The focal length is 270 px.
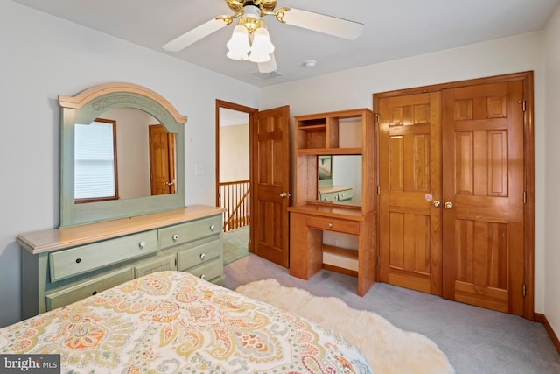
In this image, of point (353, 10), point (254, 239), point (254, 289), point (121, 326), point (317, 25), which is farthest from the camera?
point (254, 239)

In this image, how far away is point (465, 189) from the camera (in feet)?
8.65

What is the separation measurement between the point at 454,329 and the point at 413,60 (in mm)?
2607

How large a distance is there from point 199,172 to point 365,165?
1900mm

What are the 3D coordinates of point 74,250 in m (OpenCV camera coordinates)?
(-1.33, 0.41, 1.74)

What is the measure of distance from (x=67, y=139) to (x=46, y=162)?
225 millimetres

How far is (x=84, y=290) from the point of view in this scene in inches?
71.4

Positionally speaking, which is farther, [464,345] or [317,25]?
[464,345]

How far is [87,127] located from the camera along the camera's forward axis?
223 cm

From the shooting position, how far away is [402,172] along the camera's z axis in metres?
2.97

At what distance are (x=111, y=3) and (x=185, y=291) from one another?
2.04 metres

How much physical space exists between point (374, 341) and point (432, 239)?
132 centimetres

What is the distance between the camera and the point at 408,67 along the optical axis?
9.52 feet

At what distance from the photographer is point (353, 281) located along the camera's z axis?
3.17 metres

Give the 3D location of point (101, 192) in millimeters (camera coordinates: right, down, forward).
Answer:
(-1542, 45, 2326)

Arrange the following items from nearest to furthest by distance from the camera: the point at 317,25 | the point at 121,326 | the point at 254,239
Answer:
the point at 121,326, the point at 317,25, the point at 254,239

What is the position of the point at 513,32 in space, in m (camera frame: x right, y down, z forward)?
(2.03, -1.34, 2.34)

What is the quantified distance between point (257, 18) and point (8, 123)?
1.89 m

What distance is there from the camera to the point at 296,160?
3312 millimetres

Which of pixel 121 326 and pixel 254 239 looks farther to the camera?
pixel 254 239

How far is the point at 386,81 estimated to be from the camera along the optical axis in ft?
9.93

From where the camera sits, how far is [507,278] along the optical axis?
2.47 m

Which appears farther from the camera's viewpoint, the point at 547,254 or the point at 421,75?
the point at 421,75
